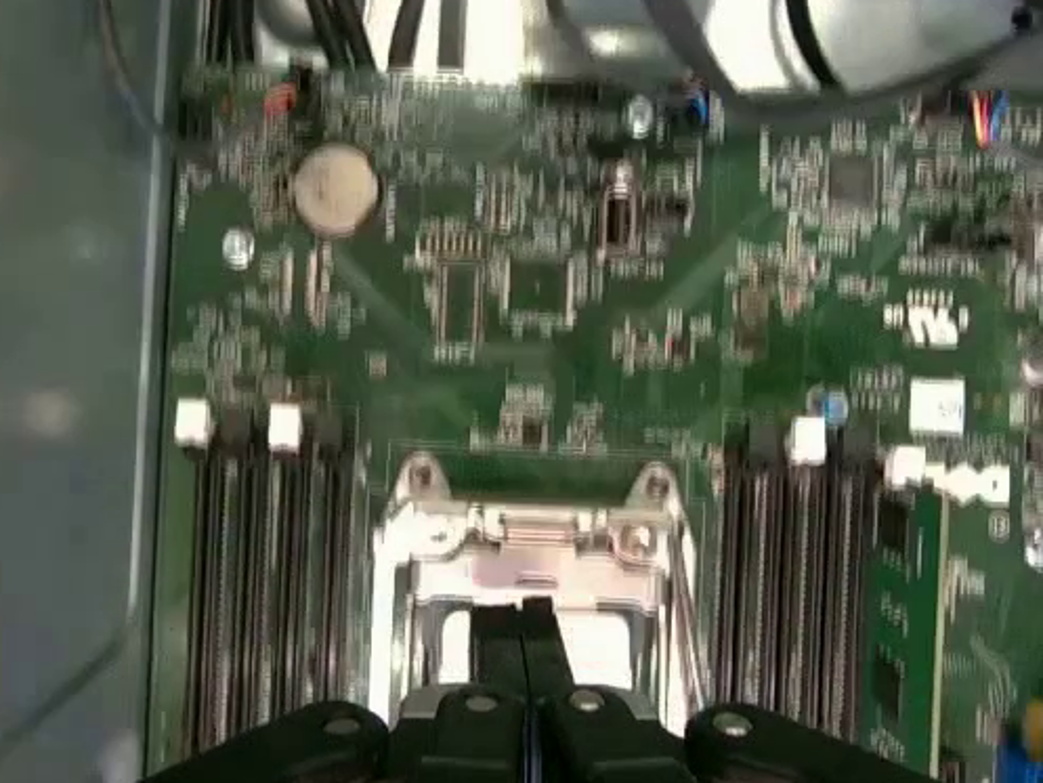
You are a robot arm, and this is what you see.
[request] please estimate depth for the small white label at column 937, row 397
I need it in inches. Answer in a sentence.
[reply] Seen from the camera, the small white label at column 937, row 397 lies at a depth of 7.8 in.
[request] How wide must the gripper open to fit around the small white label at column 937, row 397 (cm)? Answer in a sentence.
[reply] Edge to edge, the small white label at column 937, row 397 spans 1.3 cm.
